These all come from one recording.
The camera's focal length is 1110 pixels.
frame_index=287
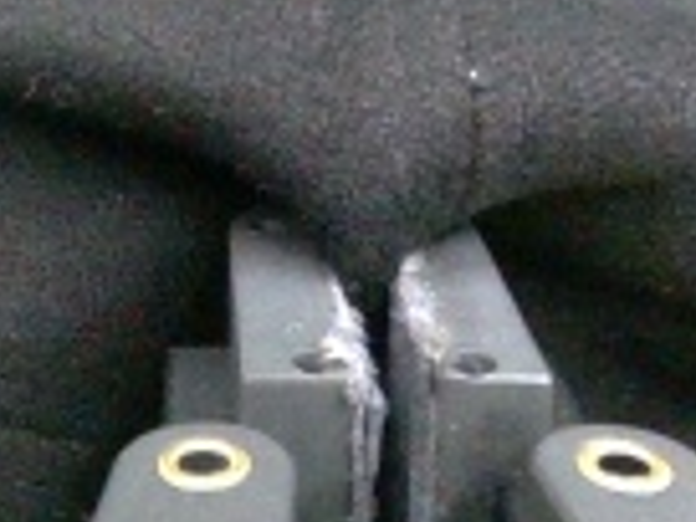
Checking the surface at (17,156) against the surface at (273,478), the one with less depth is the surface at (273,478).
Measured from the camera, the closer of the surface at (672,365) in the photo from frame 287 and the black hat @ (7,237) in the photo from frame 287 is the black hat @ (7,237) in the photo from frame 287.
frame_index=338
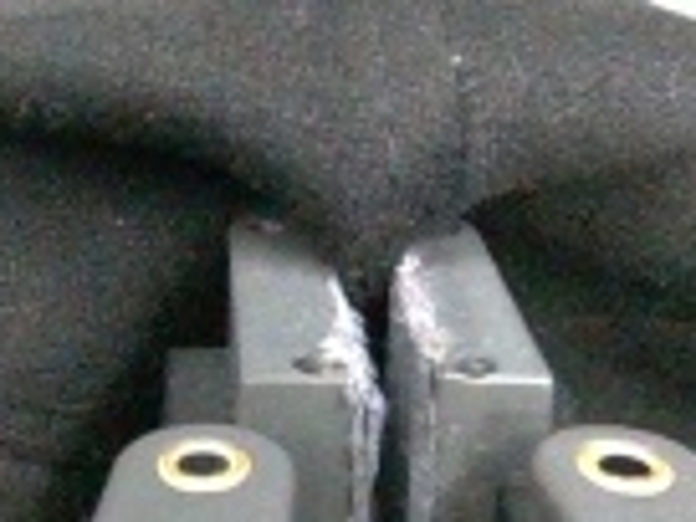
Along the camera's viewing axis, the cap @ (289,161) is 92 millimetres out.
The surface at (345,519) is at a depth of 83 millimetres.
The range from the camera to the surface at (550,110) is 98 millimetres.
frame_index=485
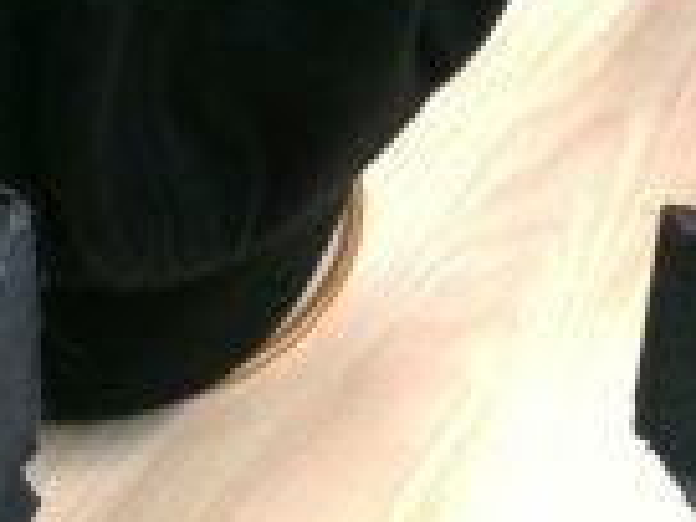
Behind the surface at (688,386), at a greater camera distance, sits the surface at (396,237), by 262 millimetres.
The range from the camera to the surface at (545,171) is 383 millimetres.
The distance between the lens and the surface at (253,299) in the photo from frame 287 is 89 millimetres.
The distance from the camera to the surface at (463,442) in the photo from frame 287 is 82 millimetres.
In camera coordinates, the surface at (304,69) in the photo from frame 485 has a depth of 193 millimetres.
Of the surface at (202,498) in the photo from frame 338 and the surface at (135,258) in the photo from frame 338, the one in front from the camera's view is the surface at (202,498) in the photo from frame 338.
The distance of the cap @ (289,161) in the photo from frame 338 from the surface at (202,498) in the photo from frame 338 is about 32 millimetres.
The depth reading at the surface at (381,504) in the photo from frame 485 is 308 millimetres.
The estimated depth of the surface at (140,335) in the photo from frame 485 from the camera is 266 millimetres.
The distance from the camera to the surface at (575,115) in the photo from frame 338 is 98 millimetres.
